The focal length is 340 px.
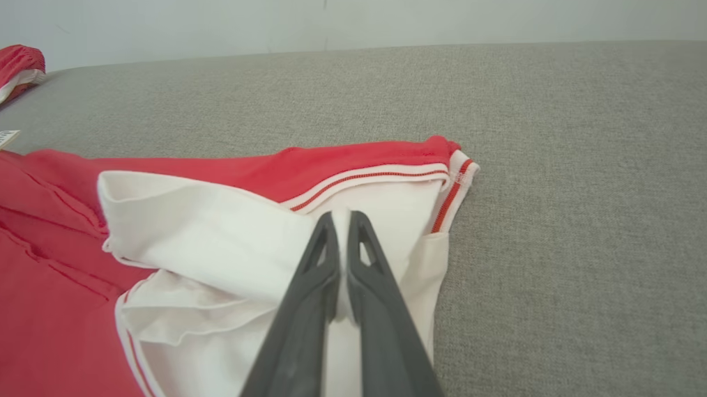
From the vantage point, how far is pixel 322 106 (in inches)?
10.03

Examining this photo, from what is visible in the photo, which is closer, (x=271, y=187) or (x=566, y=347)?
(x=566, y=347)

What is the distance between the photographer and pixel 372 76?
0.924 feet

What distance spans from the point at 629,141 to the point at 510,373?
152 millimetres

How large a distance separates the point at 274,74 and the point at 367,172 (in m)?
0.206

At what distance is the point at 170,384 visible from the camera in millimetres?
121

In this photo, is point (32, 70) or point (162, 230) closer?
point (162, 230)

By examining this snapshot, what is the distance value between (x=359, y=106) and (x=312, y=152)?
7.3cm

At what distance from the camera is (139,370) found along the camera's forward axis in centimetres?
12.3

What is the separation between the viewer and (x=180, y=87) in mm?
327

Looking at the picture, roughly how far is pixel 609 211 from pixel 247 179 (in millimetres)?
185

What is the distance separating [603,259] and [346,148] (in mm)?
132

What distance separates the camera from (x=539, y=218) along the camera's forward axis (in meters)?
0.163

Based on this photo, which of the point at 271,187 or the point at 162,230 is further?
the point at 271,187

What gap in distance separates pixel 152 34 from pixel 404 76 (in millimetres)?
542

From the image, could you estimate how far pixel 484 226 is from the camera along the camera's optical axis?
0.540 ft

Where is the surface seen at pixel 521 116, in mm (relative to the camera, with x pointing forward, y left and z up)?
(215, -106, 52)

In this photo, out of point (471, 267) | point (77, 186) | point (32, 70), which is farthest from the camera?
point (32, 70)

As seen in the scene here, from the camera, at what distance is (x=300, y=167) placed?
191mm

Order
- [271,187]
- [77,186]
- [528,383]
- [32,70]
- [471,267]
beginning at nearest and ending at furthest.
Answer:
[528,383]
[471,267]
[271,187]
[77,186]
[32,70]

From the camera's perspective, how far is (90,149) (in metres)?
0.270

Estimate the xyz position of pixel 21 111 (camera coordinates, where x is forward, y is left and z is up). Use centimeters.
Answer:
(36.8, 37.5, 9.8)

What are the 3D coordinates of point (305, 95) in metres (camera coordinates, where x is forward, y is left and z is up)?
(0.273, 0.039, 0.083)
